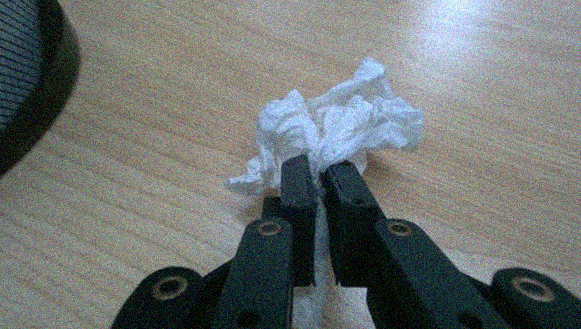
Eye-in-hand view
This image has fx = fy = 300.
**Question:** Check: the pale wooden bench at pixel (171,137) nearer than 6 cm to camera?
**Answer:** no

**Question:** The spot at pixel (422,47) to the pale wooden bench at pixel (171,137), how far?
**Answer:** around 14.6 cm

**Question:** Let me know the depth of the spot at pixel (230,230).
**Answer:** around 11.5 cm

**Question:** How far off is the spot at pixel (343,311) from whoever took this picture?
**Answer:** around 8.8 cm

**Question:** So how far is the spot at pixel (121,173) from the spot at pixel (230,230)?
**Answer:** around 5.7 cm

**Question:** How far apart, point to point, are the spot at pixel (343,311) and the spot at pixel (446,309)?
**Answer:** around 4.6 cm

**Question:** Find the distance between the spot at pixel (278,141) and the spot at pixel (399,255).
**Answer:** around 5.7 cm

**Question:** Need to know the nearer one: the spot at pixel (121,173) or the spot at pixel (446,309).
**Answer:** the spot at pixel (446,309)

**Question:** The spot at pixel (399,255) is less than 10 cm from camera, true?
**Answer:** yes

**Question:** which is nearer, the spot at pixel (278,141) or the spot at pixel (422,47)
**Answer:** the spot at pixel (278,141)

